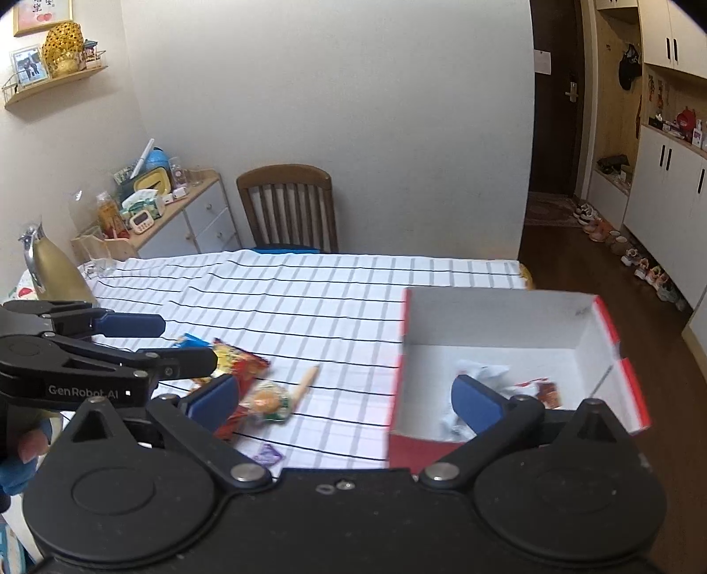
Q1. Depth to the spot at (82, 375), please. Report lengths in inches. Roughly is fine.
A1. 5 inches

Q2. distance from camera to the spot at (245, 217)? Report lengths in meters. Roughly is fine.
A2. 1.40 meters

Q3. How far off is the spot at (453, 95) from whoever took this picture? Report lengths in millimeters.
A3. 948 millimeters

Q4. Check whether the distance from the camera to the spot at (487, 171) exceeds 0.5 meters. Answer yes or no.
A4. Yes

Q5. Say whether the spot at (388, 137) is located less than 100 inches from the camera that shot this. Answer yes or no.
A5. Yes

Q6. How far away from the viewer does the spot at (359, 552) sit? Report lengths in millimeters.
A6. 38 millimeters

